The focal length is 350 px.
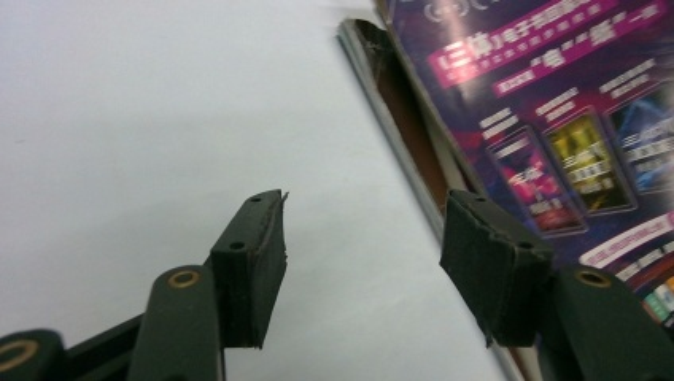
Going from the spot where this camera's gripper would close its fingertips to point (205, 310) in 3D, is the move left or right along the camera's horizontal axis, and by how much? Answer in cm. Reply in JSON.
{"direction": "left", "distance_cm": 3.2}

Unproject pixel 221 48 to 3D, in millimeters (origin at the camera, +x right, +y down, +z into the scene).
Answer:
(-65, -80, 193)

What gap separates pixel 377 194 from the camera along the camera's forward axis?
0.598ft

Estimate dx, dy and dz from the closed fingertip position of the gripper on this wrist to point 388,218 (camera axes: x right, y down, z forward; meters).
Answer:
(0.017, 0.007, 0.064)

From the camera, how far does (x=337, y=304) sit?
0.144 metres

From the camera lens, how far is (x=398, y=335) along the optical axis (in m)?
0.147

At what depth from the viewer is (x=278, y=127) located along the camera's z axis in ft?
0.591

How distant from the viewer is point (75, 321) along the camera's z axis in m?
0.108

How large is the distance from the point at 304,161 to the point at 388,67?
100 mm

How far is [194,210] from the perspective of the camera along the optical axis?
14.1cm

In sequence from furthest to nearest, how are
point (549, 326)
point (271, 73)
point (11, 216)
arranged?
point (271, 73), point (11, 216), point (549, 326)

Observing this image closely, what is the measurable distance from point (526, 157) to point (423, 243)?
8.8cm

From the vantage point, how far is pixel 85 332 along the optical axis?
108 millimetres

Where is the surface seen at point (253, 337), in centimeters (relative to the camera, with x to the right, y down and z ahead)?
(-1.7, 3.1, 7.2)

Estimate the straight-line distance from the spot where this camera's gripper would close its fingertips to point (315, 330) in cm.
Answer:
5.6

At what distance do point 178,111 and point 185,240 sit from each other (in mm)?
65

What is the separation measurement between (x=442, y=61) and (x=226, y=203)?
16.3 centimetres

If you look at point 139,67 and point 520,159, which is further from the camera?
point 520,159

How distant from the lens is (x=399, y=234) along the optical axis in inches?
6.90

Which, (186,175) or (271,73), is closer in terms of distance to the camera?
(186,175)

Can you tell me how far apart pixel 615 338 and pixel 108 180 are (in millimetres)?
157

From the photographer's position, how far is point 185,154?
0.152 m

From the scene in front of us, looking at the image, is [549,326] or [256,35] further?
[256,35]

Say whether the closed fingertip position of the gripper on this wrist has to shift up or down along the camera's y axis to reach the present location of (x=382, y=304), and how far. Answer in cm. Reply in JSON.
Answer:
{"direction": "down", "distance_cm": 4.3}

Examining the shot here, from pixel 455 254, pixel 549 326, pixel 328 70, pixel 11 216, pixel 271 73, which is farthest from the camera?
pixel 328 70

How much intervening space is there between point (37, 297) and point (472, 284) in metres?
0.130

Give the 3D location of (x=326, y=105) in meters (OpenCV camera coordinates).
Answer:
(-0.006, -0.050, 0.202)
